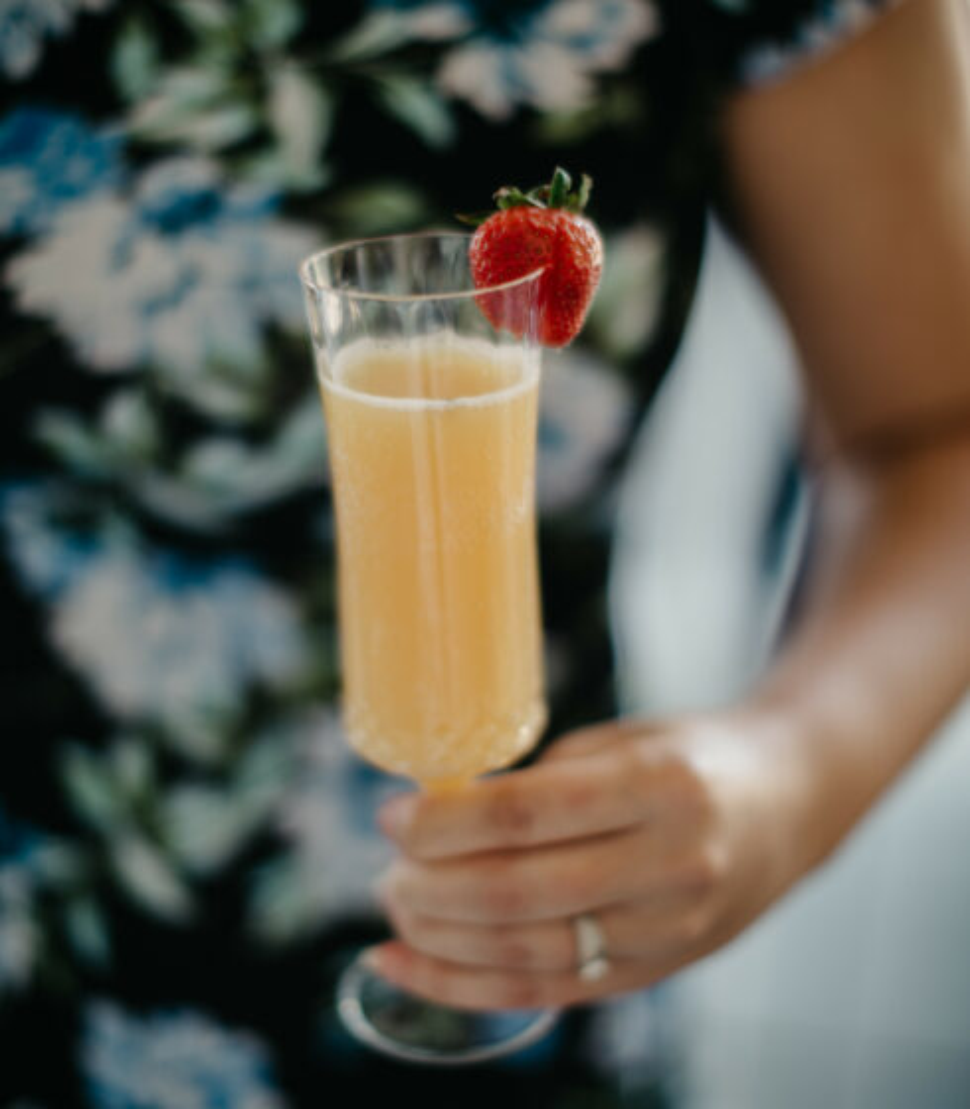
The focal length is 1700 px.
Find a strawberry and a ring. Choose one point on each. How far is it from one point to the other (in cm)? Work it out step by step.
Strawberry: at (535, 248), depth ≈ 37.1 cm
Ring: at (590, 947), depth ≈ 40.5 cm
Offset across the image ≈ 16.1 cm
Depth offset = 40.5 - 37.1 = 3.4 cm
Total distance = sqrt(offset across the image^2 + depth offset^2) = sqrt(16.1^2 + 3.4^2) = 16.5 cm
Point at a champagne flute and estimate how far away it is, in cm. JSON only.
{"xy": [432, 553], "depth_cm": 41.3}
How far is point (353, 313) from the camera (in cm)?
39.5
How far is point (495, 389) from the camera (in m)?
0.407
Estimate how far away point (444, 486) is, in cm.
40.8
